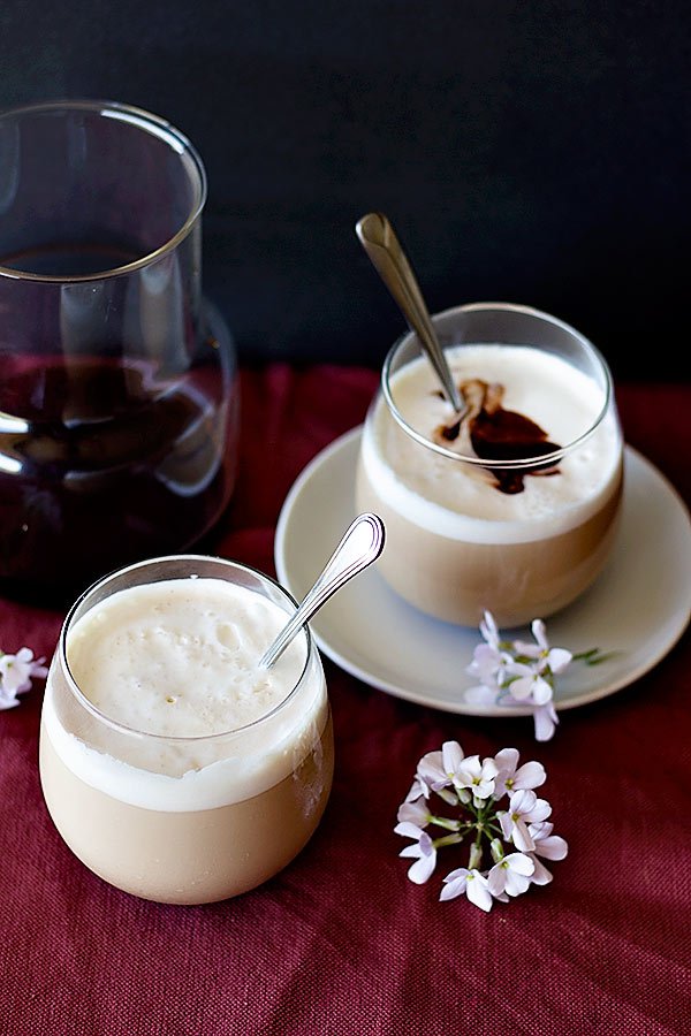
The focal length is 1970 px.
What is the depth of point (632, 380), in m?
0.827
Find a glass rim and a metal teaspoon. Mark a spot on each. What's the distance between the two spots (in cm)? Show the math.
Glass rim: pixel (147, 733), depth ≈ 56.0 cm
Metal teaspoon: pixel (405, 295), depth ≈ 68.2 cm
Gap across the image ≈ 15.8 cm
Depth gap = 68.2 - 56.0 = 12.2 cm
Total distance = √(gap across the image² + depth gap²) = √(15.8² + 12.2²) = 20.0 cm
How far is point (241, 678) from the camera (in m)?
0.589
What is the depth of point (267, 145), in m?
0.747
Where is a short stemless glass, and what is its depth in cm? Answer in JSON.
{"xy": [184, 779], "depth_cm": 56.3}
